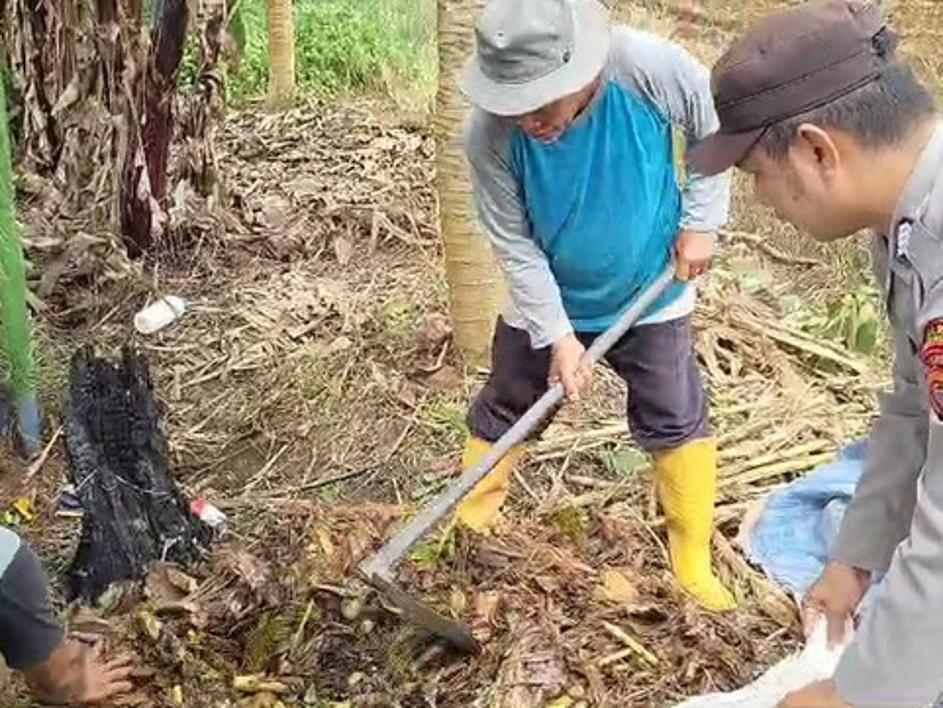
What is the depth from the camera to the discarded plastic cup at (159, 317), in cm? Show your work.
Edge pixels: (133, 328), (185, 299)
Actual size across the line of sight ≈ 19.6 cm
Size in pixels = sqrt((185 - 133)^2 + (328 - 299)^2) = 60 px
Focal length ≈ 1360 px
Distance = focal length * actual size / size in pixels = 1360 * 19.6 / 60 = 444.3 cm
